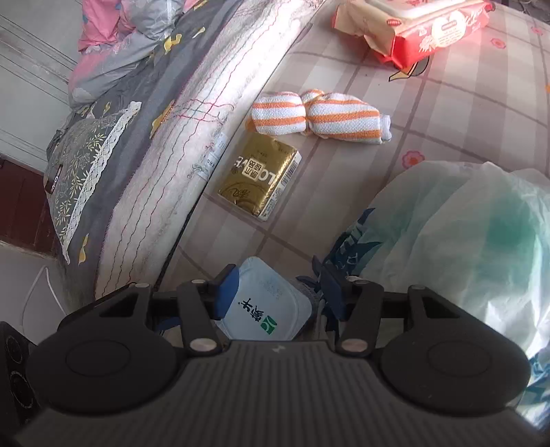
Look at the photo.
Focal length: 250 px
Question: Check which of point (201, 169) and point (495, 213) is farther from the camera.
Answer: point (201, 169)

Question: Guess how far point (125, 110) is from the lens. Use mm.
Answer: 426mm

Question: nearer the camera? point (475, 254) or point (273, 143)
Answer: point (475, 254)

Question: Given point (260, 276) and point (453, 302), return the one farther from the camera.
Answer: point (260, 276)

